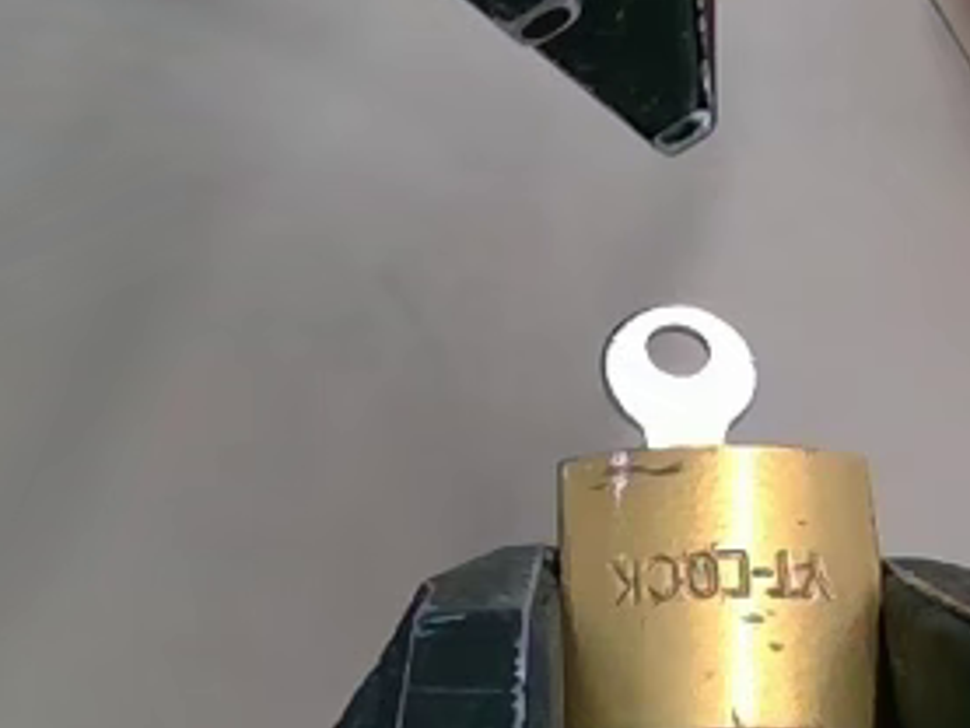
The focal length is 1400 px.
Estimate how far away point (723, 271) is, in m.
0.281
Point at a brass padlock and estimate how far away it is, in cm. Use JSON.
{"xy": [723, 596], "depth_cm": 9.6}
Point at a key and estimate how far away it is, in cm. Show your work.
Position in the image: (677, 372)
Edges: (604, 376), (754, 376)
Apparent span = 754 - 604 = 150 px
Physical span ~ 1.2 cm
Depth = focal length * physical span / apparent span = 1400 * 1.2 / 150 = 11.2 cm
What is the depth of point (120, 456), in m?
0.210
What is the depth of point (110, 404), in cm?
21.3
